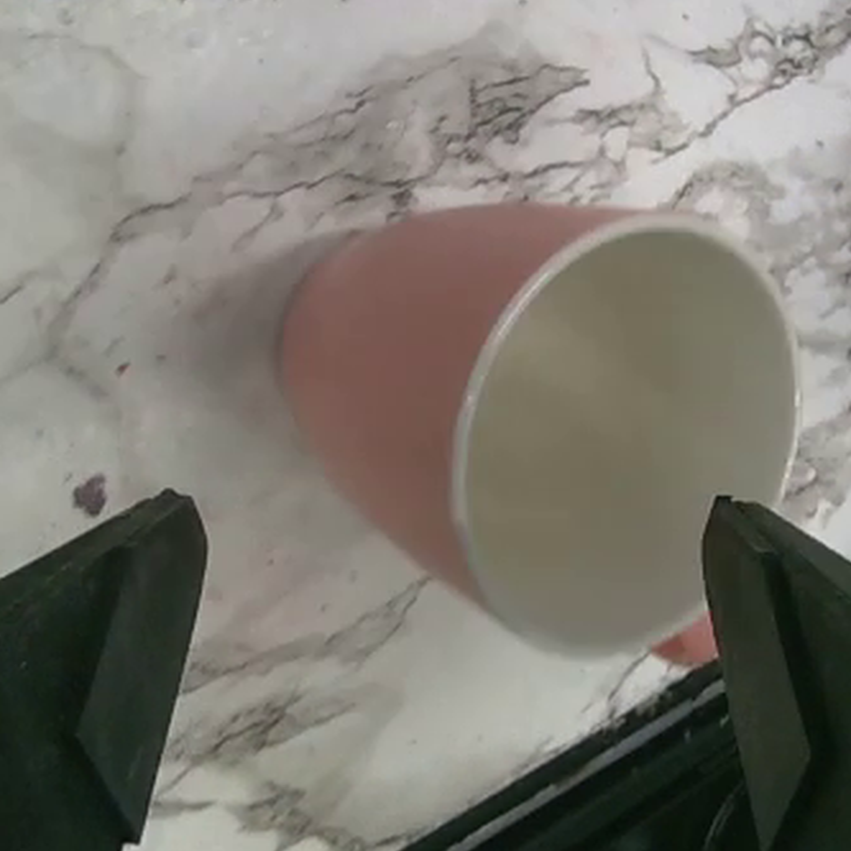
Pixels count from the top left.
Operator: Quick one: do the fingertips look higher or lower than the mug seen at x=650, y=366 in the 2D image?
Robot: lower
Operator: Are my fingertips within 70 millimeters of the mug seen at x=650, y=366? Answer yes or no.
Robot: no
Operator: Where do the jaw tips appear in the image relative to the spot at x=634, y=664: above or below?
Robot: above
